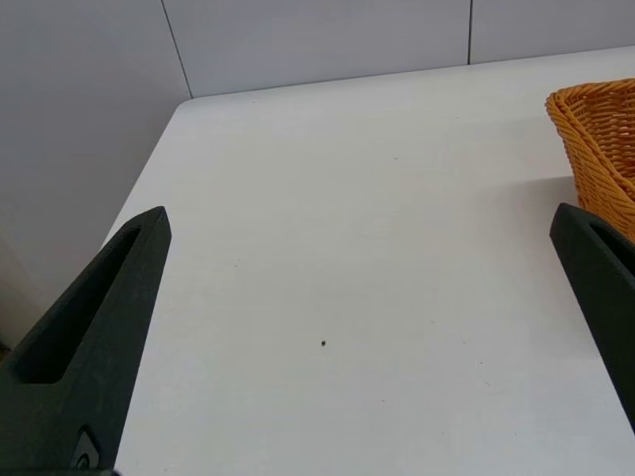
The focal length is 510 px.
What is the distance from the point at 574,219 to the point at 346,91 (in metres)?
0.603

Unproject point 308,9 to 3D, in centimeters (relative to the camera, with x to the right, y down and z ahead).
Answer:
(-1.1, -29.6, 66.2)

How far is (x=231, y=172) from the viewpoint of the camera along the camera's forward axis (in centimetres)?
56.9

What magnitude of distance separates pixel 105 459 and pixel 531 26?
2.424ft

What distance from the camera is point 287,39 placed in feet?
2.257

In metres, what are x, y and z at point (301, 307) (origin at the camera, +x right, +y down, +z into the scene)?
(-0.012, 0.054, 0.400)

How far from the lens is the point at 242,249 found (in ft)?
1.522

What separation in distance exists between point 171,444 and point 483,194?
340 millimetres

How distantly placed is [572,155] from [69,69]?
0.667 metres

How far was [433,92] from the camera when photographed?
25.58 inches

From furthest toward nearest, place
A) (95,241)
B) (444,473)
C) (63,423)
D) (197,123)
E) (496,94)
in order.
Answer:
(95,241), (197,123), (496,94), (444,473), (63,423)

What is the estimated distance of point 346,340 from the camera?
0.368m

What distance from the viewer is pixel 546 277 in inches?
15.26

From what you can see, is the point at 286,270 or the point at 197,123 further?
the point at 197,123

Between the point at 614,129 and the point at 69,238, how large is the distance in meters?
0.882

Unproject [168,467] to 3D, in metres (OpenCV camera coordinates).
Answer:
(-0.091, 0.141, 0.312)

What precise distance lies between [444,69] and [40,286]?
876 mm

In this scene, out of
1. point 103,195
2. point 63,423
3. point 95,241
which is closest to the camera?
point 63,423

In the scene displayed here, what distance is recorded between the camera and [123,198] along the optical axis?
872mm

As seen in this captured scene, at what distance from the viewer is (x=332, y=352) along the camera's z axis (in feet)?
1.186

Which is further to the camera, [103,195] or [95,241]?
[95,241]

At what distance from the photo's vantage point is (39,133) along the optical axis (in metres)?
0.800

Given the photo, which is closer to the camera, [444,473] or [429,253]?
[444,473]
